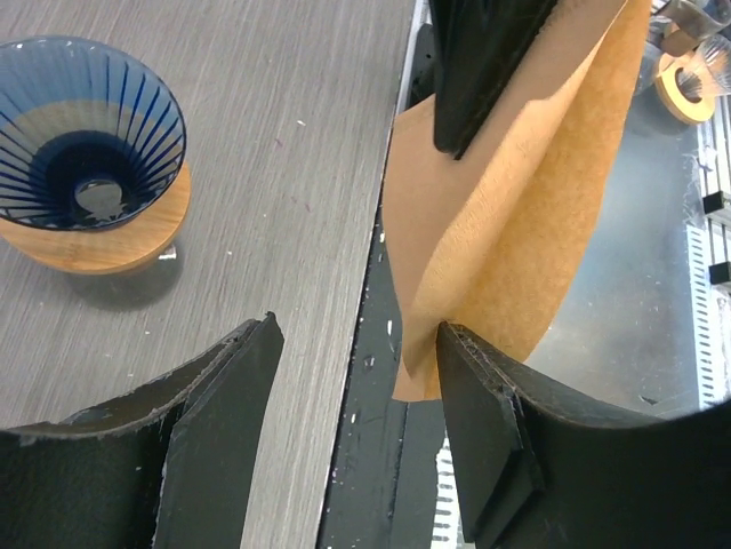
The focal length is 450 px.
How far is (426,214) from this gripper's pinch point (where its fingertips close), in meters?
0.046

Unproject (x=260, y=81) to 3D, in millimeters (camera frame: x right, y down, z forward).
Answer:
(-108, -198, 455)

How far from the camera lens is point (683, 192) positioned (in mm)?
660

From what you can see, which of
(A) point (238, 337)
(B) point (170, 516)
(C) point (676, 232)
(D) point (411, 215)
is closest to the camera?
(B) point (170, 516)

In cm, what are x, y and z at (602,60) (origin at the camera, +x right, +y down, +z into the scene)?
(5.1, -4.7, 9.7)

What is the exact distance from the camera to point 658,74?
662 mm

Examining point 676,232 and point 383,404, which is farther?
point 676,232

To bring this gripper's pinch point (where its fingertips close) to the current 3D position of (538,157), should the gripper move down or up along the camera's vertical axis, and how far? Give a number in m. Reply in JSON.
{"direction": "up", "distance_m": 0.047}

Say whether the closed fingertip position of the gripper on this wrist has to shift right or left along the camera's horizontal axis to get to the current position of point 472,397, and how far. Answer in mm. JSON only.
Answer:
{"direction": "right", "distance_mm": 29}

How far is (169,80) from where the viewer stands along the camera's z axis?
41.9 centimetres

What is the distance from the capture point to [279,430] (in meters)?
0.376

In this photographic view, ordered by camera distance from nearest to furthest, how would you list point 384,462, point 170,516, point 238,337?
point 170,516, point 238,337, point 384,462

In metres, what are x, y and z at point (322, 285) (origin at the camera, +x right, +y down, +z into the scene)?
(-0.041, 0.008, 0.423)

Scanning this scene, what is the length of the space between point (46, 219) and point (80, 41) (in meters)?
0.084

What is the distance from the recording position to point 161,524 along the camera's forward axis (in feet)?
0.218

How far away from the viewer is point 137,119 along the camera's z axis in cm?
23.2

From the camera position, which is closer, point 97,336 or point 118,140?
point 118,140

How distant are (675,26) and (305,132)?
0.544 m

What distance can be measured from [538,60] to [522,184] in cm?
3.0

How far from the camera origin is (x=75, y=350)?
338 mm

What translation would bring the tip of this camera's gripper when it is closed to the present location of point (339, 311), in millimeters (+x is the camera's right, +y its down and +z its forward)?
(-22, 14, 273)

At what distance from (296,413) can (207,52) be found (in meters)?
0.358

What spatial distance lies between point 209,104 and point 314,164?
0.373 feet

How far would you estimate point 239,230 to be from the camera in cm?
40.7

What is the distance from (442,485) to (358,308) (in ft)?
0.596

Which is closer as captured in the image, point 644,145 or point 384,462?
point 384,462

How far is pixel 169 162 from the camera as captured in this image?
216 millimetres
